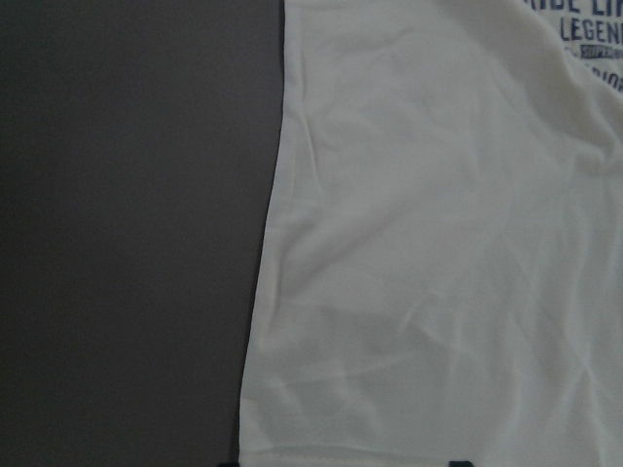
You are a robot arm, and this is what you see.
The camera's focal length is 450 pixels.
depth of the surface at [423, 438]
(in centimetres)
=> 21.2
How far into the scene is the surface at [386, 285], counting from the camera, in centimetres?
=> 21.5
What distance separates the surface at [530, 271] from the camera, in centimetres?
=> 22.0
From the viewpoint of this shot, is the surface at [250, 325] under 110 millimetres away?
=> no
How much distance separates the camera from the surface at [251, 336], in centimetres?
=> 20.6
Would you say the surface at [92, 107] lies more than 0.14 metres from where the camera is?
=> yes
